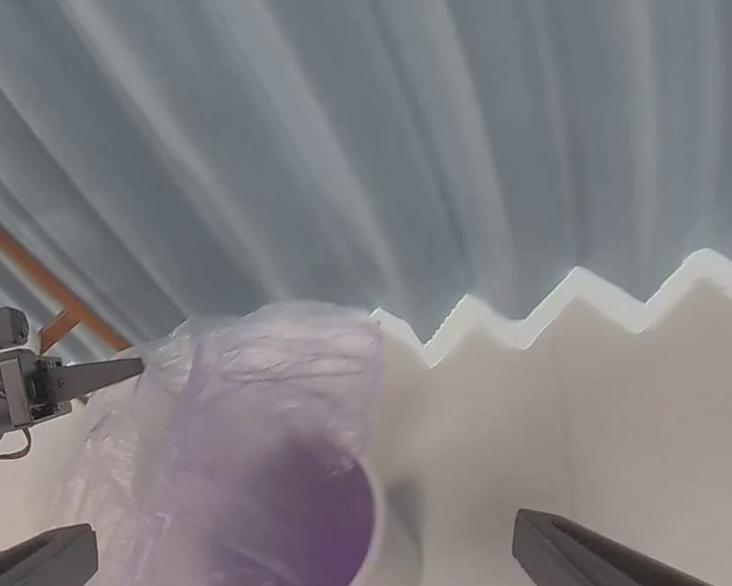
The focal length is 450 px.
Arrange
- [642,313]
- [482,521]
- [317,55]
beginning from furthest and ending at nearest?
[642,313], [482,521], [317,55]

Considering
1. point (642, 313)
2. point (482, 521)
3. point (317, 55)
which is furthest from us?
point (642, 313)

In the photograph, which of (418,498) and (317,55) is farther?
(418,498)

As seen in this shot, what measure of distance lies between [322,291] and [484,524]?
46.5 cm

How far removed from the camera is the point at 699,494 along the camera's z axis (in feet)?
1.604

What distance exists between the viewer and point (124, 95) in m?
0.628

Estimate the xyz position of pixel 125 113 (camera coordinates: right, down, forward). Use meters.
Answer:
(-0.380, -0.292, 0.638)

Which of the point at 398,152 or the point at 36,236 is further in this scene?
the point at 36,236

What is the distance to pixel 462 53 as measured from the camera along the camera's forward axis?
0.452 m

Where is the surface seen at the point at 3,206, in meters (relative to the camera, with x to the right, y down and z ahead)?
(-0.665, -0.166, 0.674)

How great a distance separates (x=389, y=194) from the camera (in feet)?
2.052

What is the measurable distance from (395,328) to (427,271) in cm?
20.7

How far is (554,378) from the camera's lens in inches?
27.17

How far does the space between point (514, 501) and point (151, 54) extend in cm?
77.1

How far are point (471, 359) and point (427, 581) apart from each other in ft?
1.195

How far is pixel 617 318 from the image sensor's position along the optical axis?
71.0 centimetres

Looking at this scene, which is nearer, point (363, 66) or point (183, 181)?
point (363, 66)

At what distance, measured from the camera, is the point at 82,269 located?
2.567 ft

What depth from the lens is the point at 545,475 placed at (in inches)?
23.38

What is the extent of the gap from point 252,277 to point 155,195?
0.254 metres

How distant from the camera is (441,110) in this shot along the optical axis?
0.533 meters

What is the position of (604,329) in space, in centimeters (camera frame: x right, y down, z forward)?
(39.1, 5.8, 70.6)

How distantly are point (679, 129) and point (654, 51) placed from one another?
0.118 metres
